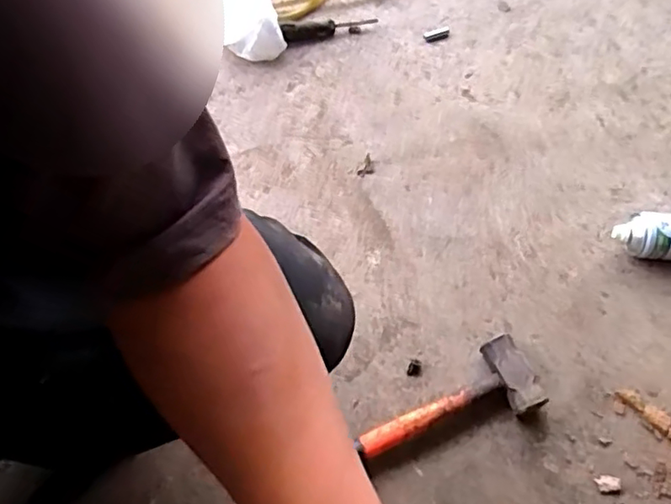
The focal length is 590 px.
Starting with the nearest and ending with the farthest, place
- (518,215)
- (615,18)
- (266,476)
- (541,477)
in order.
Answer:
(266,476) < (541,477) < (518,215) < (615,18)

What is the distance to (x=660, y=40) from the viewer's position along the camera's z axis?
3.288 feet

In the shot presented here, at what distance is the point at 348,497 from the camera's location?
305 mm

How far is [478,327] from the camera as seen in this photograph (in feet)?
2.540

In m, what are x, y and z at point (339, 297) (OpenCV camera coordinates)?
(0.004, 0.033, 0.434)

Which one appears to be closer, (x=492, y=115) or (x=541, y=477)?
(x=541, y=477)

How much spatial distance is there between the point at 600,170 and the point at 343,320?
63.3cm

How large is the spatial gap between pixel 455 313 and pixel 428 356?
7.1 cm

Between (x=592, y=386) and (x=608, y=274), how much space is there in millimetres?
166

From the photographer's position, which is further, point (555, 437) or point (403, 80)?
point (403, 80)

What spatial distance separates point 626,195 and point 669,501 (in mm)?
426

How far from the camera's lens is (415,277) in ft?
2.678

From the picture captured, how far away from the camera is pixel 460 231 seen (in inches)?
33.17

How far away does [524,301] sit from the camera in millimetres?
788

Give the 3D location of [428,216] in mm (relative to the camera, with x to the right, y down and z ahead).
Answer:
(139, -53, 855)

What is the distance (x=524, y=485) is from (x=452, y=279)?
0.270m

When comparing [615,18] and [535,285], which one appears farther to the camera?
[615,18]

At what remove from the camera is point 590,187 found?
87.0cm

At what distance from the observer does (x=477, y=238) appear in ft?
2.736

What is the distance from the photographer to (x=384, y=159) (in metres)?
0.912

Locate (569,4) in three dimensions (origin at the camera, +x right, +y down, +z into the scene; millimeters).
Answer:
(467, -493, 1109)

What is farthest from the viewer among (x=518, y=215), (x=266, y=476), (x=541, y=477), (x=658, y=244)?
(x=518, y=215)

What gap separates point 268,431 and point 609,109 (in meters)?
0.860
